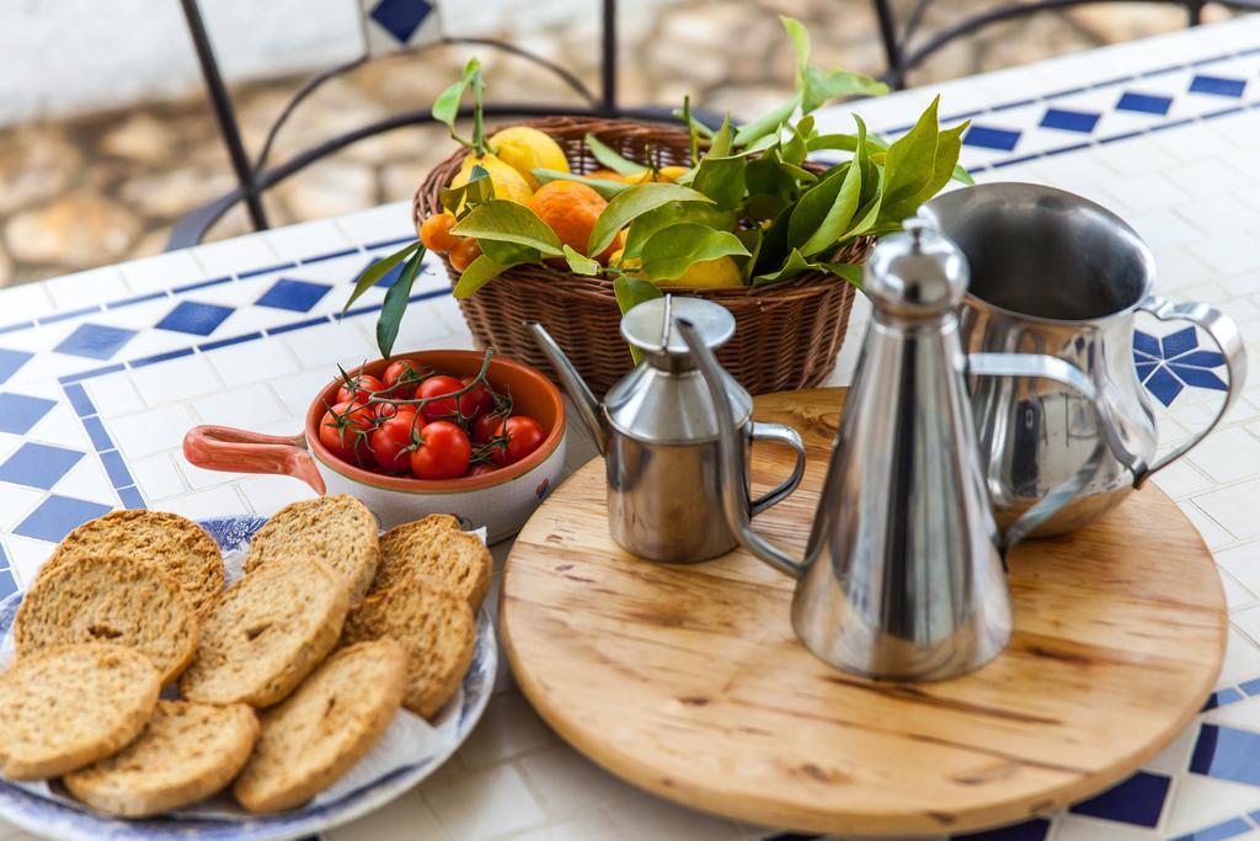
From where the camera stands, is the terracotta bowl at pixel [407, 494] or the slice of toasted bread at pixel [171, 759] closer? The slice of toasted bread, by the look of it.
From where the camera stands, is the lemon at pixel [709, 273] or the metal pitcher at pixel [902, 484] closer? The metal pitcher, by the look of it.
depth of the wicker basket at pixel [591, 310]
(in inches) Roughly 46.5 inches.
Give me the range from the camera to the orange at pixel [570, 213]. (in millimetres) It's roughly 1193 millimetres from the lens.
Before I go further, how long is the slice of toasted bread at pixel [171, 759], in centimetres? It comes to about 8.8 centimetres.
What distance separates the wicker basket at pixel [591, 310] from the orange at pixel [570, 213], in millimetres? Just about 57 millimetres.
